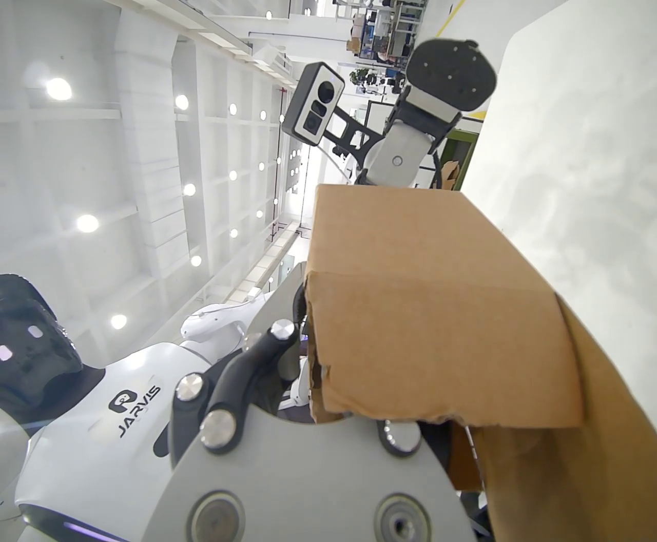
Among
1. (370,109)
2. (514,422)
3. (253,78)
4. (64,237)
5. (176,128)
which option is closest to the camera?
(514,422)

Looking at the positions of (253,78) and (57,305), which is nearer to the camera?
(57,305)

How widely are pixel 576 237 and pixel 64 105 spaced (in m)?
4.840

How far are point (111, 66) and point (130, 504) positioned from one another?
5.078m

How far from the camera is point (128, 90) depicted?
3483 mm

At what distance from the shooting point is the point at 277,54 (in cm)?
500.8

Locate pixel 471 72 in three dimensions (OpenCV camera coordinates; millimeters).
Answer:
(97, -116, 141)

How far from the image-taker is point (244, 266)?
21.951 feet

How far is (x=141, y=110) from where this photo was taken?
3706 mm

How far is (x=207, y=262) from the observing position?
5.628 metres

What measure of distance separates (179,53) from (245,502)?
234.84 inches

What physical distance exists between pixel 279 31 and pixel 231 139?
7.830 ft

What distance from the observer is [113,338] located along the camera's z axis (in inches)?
161.59

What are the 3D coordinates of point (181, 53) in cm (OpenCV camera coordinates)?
(-235.8, -362.4, 410.2)

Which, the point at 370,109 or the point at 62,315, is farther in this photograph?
the point at 62,315

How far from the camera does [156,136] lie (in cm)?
401.9

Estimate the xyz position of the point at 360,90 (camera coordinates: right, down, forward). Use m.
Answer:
(0.970, -3.648, 5.157)

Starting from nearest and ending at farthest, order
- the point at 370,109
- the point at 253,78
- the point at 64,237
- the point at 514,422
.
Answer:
the point at 514,422 < the point at 370,109 < the point at 64,237 < the point at 253,78

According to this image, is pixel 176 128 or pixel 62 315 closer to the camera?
pixel 62 315

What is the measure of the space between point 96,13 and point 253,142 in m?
3.632

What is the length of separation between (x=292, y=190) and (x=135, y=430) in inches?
290.37

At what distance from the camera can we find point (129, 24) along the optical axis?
3.145 meters

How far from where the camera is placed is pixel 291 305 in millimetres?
96
